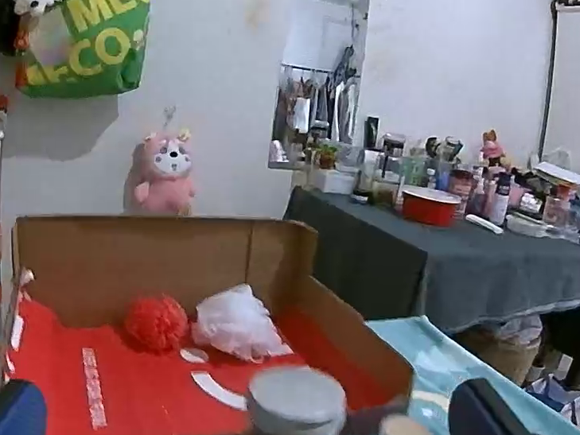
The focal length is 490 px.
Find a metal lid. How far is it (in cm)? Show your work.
Location: (297, 393)
Edges: (247, 403), (345, 403)
Size in the image = 345 - 247 = 98 px
Real size ≈ 5.6 cm
Distance = focal length * real size / size in the image = 490 * 5.6 / 98 = 28.0 cm
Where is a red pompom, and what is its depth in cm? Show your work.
Location: (156, 320)
Edges: (152, 297), (158, 355)
Size in the image = sqrt((158 - 152)^2 + (355 - 297)^2) = 58 px
Real size ≈ 6.5 cm
Distance = focal length * real size / size in the image = 490 * 6.5 / 58 = 54.9 cm
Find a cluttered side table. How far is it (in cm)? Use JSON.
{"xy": [469, 249], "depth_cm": 106.7}
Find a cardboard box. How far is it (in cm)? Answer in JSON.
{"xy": [357, 320], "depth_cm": 50.7}
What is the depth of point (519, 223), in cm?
135.3
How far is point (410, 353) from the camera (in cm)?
60.4
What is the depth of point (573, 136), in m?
1.73
